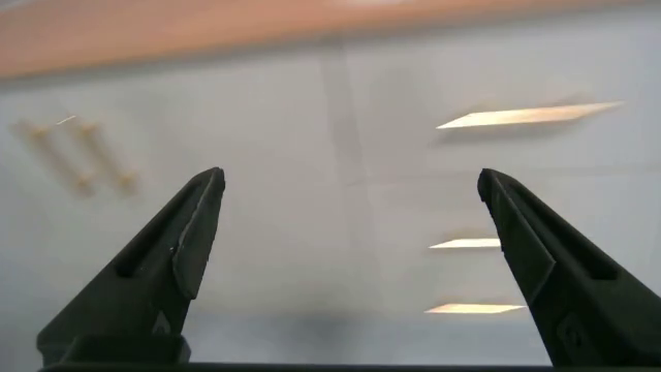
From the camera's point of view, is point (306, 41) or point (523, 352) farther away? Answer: Point (523, 352) is the more distant one.
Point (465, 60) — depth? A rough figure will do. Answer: Its depth is about 354 mm.
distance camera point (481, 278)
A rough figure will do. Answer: Depth: 632 mm.
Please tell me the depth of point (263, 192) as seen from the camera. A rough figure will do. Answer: Maybe 513 mm.
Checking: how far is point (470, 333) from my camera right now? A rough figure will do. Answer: That's 795 mm.
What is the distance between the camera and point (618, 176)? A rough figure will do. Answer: Approximately 448 mm.
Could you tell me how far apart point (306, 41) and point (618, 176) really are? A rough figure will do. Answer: It comes to 443 mm.
